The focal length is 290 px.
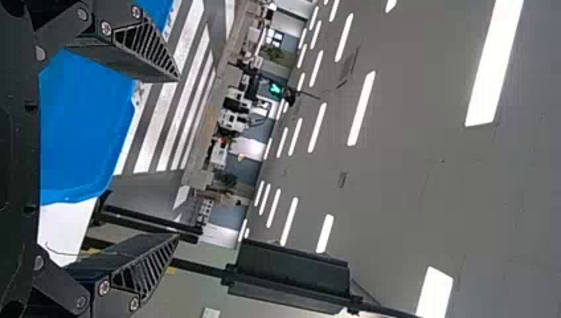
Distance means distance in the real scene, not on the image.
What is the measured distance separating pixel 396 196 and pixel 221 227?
318.52 inches

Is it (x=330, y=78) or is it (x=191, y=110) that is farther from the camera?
(x=330, y=78)

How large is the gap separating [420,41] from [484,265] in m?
2.654

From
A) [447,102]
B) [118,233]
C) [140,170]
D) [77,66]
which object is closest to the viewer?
[77,66]

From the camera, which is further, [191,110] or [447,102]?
[191,110]

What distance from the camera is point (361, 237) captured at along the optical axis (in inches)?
131.87

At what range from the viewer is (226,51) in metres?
6.408

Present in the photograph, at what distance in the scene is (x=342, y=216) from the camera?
403.1 cm

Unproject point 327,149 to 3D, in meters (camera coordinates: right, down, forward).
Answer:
(0.896, -0.161, 5.553)

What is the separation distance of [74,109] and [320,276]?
1659mm

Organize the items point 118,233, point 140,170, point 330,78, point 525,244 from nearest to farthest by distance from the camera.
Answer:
point 525,244
point 118,233
point 140,170
point 330,78

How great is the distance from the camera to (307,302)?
65.30 inches

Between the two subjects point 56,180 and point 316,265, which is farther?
point 316,265

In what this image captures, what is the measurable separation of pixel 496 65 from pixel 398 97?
4.284 feet

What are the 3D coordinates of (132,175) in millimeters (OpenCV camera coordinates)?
(-1539, 189, 2962)

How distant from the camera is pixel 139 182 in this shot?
3.250 metres

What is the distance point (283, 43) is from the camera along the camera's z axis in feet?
31.624

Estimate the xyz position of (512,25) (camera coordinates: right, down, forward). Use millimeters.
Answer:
(1780, -1012, 2182)

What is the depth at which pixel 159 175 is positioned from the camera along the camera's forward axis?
4.061 meters

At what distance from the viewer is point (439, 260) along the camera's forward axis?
2.174m

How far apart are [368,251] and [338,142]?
2.321m

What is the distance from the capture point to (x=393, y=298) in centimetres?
252.4

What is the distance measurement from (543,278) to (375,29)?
4.545m
